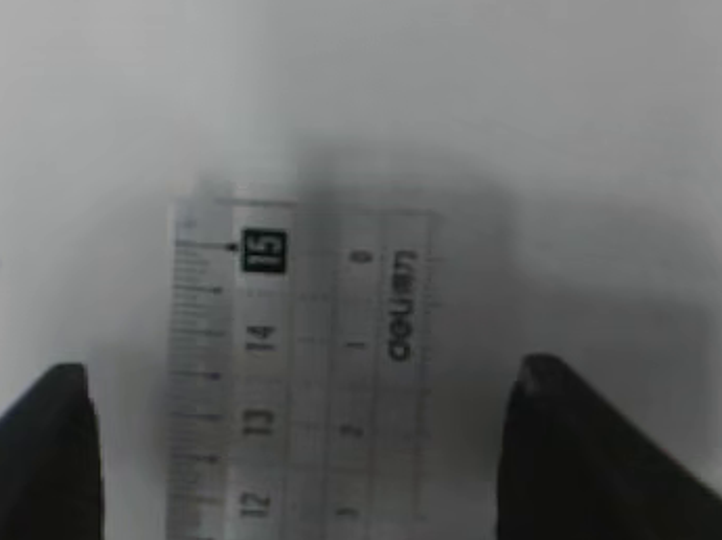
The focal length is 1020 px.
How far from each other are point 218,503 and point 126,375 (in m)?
0.02

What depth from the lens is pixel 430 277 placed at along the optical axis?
0.401 feet

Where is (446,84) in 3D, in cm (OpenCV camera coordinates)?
(1.0, -2.1, 11.6)

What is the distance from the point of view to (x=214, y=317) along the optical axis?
0.406 feet

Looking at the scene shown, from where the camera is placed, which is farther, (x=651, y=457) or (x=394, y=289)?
(x=394, y=289)

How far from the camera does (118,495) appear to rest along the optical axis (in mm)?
132

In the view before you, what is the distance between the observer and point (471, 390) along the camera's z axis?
12.6cm

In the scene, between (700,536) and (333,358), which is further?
(333,358)

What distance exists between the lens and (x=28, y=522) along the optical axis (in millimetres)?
92

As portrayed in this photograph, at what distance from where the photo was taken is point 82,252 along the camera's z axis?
12.3cm

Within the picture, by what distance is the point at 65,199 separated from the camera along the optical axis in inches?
4.78

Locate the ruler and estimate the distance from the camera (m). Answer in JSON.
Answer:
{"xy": [302, 402], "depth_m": 0.126}

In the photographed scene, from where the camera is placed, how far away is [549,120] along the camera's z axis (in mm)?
117

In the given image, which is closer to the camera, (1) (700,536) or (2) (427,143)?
(1) (700,536)

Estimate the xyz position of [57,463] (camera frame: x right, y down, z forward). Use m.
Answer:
(-0.029, 0.019, 0.100)

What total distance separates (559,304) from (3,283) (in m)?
0.07

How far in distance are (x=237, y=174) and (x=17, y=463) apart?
0.138ft

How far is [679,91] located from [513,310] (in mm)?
31
